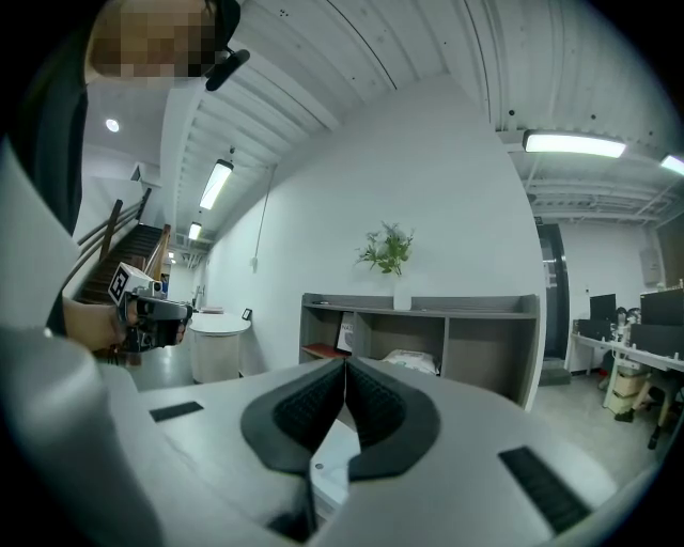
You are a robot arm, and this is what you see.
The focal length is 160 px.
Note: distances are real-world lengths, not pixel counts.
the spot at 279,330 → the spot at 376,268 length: 0.85m
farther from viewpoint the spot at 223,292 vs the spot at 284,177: the spot at 223,292
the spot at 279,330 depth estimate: 1.10m
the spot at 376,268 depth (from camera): 0.71m
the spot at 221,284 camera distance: 2.27m
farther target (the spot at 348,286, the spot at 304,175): the spot at 304,175
